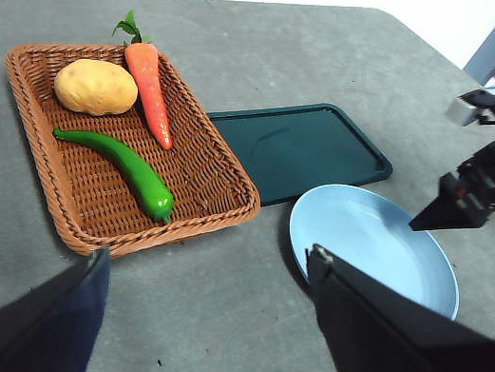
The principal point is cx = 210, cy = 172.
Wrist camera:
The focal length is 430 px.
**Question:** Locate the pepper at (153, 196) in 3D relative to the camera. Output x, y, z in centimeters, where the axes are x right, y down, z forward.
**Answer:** (-5.5, 2.3, 41.8)

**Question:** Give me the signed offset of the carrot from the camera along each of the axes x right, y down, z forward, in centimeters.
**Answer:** (-8.4, -14.5, 52.0)

